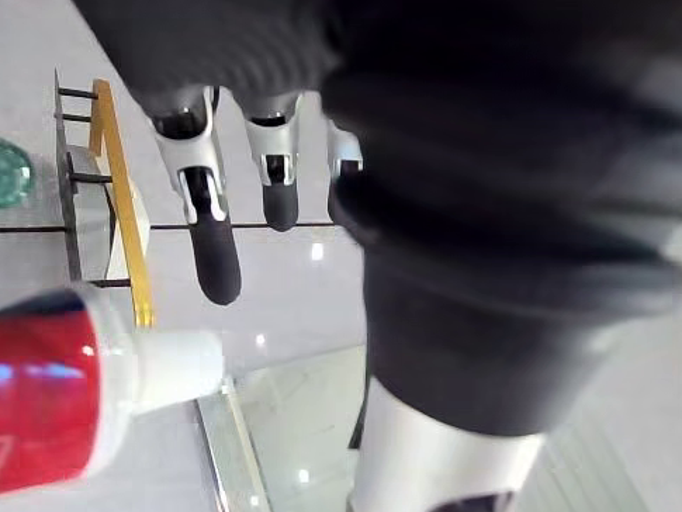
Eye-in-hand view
How far does pixel (x=262, y=455) lie from the point of view of this shot? Give it in cm. Number only.
Answer:
40.8
distance camera the little gold rack at (x=123, y=211)
Give it in cm. Number only.
Answer:
38.7
Now find how far pixel (x=433, y=411) is from the little gold rack at (x=123, y=211). Give it in cm. Number only.
Answer:
37.8
How far away from the viewer does pixel (x=484, y=476) sit? Give it in cm. Number only.
Answer:
8.6
How much is the distance from pixel (x=274, y=182) to pixel (x=348, y=253)? Give it in cm. Number only.
Answer:
42.6
Estimate, in the real 3D scene, the distance from pixel (x=142, y=282) to pixel (x=484, y=476). Give it in cm. Number only.
Answer:
34.2
